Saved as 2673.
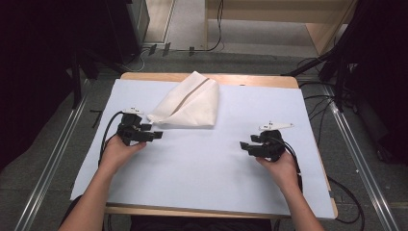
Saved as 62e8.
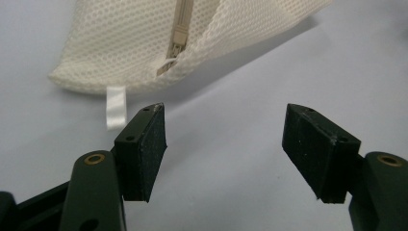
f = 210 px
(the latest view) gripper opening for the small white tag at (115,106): 1.3 centimeters.
